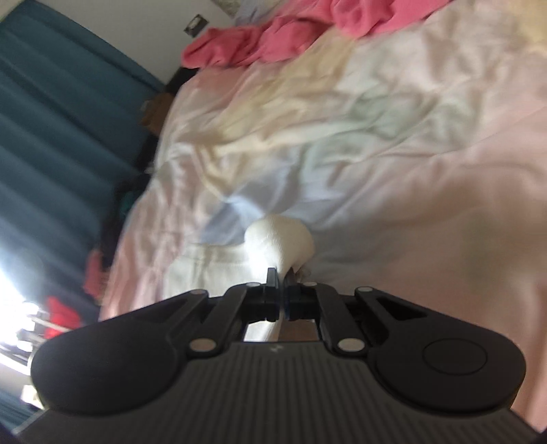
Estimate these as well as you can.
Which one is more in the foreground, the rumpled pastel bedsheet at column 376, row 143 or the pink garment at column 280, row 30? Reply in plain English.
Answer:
Of the rumpled pastel bedsheet at column 376, row 143 and the pink garment at column 280, row 30, the shallower in depth is the rumpled pastel bedsheet.
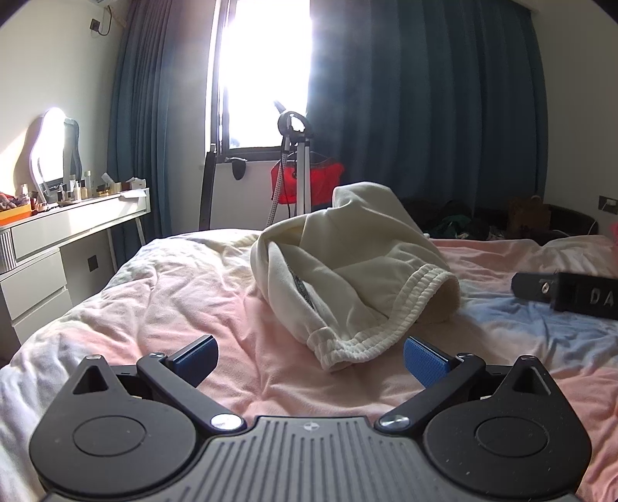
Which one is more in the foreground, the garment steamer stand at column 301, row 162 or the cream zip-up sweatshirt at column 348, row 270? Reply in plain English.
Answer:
Of the garment steamer stand at column 301, row 162 and the cream zip-up sweatshirt at column 348, row 270, the shallower in depth is the cream zip-up sweatshirt.
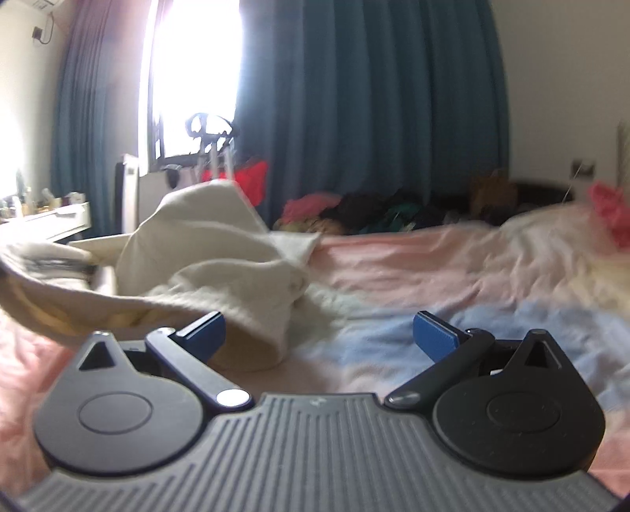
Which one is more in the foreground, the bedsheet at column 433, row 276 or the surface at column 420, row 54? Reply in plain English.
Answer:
Of the bedsheet at column 433, row 276 and the surface at column 420, row 54, the shallower in depth is the bedsheet at column 433, row 276.
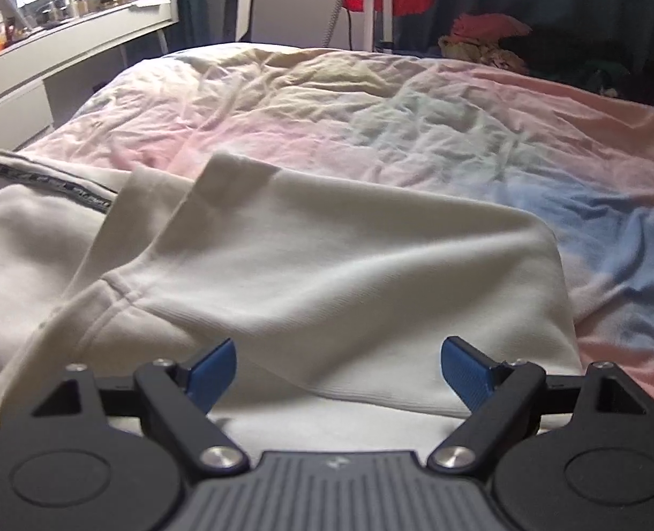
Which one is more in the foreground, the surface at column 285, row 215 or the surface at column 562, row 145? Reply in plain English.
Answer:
Of the surface at column 285, row 215 and the surface at column 562, row 145, the shallower in depth is the surface at column 285, row 215.
